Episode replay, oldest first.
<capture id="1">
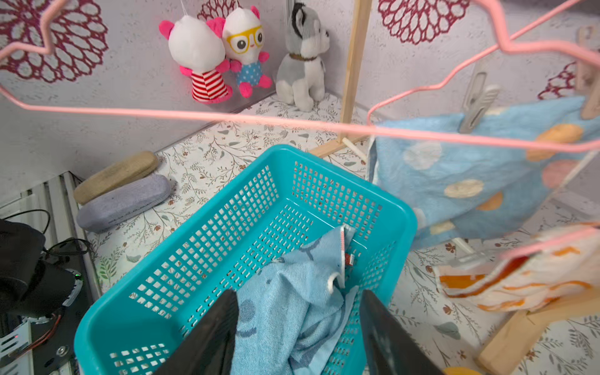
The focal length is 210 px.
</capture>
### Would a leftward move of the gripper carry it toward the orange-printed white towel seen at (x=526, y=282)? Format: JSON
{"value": false}

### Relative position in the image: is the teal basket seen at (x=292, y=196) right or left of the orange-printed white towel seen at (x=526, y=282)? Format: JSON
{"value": "left"}

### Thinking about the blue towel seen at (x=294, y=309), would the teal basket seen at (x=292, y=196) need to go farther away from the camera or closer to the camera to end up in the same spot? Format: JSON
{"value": "closer"}

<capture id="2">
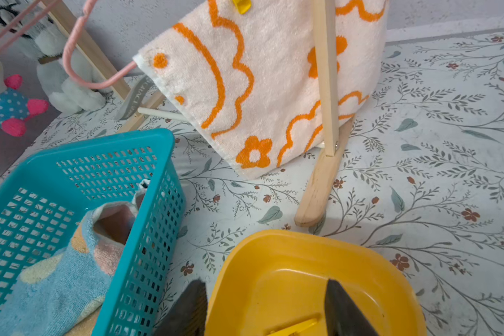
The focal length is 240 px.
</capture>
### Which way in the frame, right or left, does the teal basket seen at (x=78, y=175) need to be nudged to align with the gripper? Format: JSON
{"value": "right"}

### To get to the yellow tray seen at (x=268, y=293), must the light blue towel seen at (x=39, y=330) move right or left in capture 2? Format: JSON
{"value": "right"}

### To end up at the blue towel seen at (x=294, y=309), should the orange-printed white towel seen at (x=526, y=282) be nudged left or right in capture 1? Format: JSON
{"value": "left"}

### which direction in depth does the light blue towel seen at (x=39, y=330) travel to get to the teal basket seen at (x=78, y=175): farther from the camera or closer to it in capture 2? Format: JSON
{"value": "farther"}

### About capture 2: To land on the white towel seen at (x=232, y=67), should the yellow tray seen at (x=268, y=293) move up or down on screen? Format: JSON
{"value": "up"}

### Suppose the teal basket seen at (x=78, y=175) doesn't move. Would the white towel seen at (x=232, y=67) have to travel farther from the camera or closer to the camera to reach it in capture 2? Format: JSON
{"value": "farther"}

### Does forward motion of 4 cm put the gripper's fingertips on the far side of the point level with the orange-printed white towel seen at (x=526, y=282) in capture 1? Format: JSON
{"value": false}

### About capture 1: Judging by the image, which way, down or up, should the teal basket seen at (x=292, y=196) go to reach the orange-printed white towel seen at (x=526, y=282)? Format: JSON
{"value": "down"}

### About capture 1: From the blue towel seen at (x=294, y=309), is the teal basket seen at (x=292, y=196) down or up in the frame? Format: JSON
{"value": "up"}

